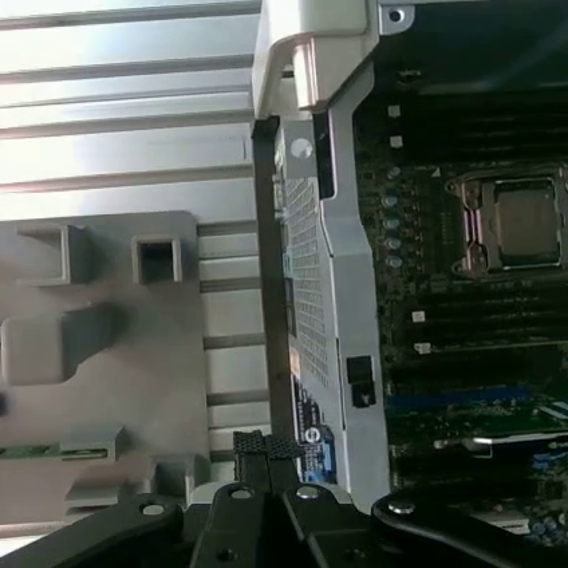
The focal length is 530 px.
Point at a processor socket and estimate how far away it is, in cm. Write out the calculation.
Position in the image: (523, 213)
Opposite edges: (517, 169), (525, 274)
Size in the image = sqrt((525 - 517)**2 + (274 - 169)**2) = 105 px
True size ~ 7.1 cm
Depth = focal length * true size / size in the image = 530 * 7.1 / 105 = 35.8 cm
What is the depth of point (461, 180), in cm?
36.0
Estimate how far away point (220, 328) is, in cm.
37.3
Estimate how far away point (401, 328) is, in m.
0.35
